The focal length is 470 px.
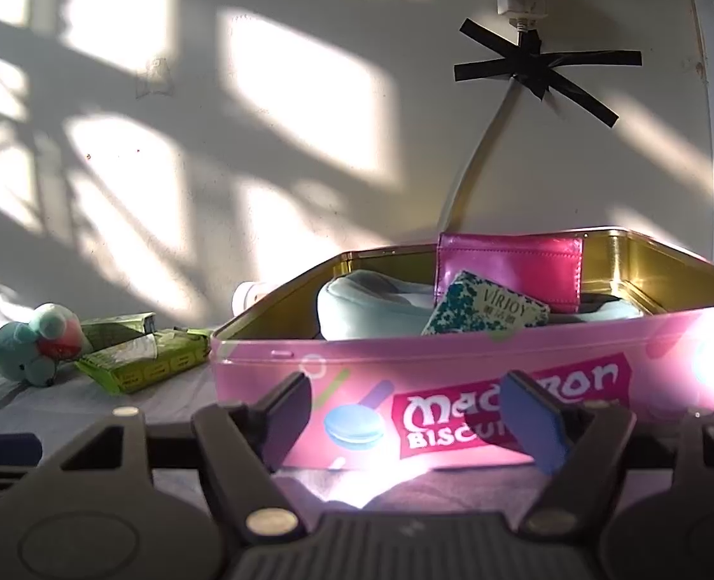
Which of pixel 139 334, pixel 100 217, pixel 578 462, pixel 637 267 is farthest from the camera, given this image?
pixel 100 217

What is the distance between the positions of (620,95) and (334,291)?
0.42m

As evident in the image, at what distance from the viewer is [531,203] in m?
0.50

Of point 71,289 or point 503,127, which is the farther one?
point 71,289

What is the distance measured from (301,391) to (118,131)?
518 mm

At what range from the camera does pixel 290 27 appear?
463 millimetres

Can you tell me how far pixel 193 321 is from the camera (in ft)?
1.83

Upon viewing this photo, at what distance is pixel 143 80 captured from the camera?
0.49m

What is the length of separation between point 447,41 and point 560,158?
183mm

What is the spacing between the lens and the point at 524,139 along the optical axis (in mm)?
480

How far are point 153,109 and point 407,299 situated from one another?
391mm

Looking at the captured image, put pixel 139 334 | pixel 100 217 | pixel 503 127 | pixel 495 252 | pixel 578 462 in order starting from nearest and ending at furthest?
pixel 578 462 < pixel 495 252 < pixel 139 334 < pixel 503 127 < pixel 100 217

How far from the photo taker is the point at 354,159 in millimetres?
499

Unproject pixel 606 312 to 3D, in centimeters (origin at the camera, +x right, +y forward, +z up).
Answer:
(15.9, 27.4, -1.6)

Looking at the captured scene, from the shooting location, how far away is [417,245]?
498 mm

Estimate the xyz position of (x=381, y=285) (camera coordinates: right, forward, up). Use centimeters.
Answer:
(1.8, 34.4, 0.3)

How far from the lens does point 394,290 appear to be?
348 mm

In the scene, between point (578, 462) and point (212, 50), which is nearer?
point (578, 462)

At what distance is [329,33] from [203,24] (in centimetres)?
15.2

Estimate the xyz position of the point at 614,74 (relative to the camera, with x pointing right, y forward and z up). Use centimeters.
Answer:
(29.4, 45.0, 25.3)

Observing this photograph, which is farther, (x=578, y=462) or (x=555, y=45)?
(x=555, y=45)

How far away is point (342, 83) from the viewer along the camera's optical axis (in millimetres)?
477

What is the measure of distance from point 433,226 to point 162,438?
0.46 metres
